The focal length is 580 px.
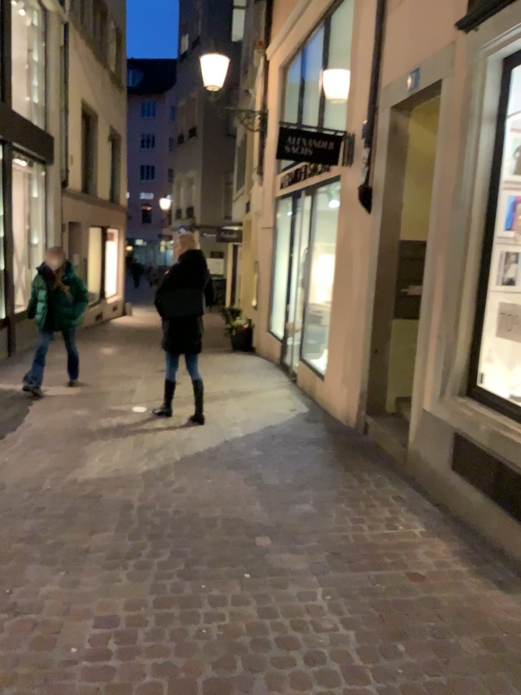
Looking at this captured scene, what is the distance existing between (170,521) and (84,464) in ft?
3.72

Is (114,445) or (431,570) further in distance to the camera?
(114,445)

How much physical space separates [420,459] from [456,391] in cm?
55

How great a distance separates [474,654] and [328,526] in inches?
45.7

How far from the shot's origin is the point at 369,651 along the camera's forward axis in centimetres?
213

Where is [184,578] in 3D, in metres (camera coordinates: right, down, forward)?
(-0.34, 1.07, 2.61)

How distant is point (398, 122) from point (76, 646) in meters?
4.24

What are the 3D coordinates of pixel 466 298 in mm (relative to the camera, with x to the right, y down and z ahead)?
(1271, -253, 3561)

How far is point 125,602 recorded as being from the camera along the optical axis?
2.40 m

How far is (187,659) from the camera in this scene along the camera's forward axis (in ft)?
6.78

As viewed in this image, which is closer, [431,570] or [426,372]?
[431,570]

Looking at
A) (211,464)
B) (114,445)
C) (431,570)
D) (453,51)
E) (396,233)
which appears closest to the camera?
(431,570)

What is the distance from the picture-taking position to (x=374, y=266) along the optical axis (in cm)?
493

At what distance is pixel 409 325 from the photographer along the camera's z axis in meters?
4.91

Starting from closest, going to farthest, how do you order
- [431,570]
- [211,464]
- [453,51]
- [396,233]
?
[431,570], [453,51], [211,464], [396,233]

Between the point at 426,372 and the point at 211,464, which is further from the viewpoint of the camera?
the point at 211,464

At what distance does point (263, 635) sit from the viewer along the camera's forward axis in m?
2.21

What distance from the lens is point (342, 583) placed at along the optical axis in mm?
2604

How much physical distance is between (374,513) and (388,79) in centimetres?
339

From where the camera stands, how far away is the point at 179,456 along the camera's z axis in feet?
14.4

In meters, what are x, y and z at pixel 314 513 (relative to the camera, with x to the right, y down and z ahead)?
(0.32, 1.01, 3.40)

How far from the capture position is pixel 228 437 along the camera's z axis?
16.2 feet

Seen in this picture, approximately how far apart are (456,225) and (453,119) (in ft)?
2.12
